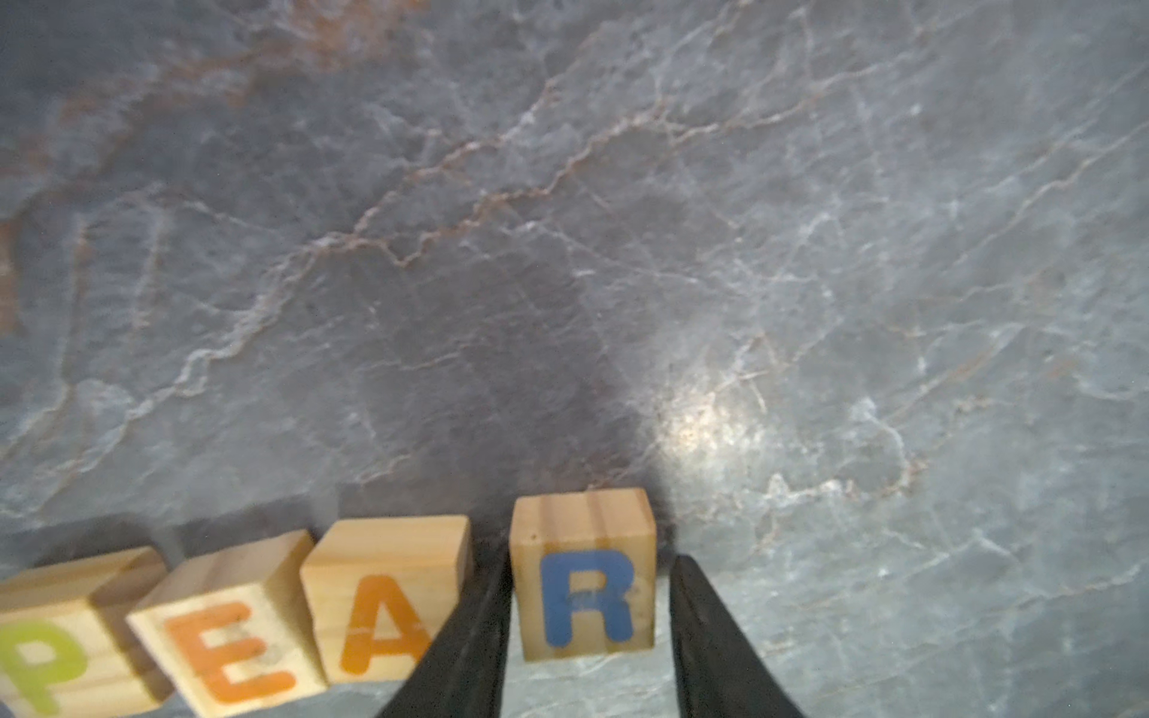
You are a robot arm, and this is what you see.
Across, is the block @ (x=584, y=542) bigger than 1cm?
Yep.
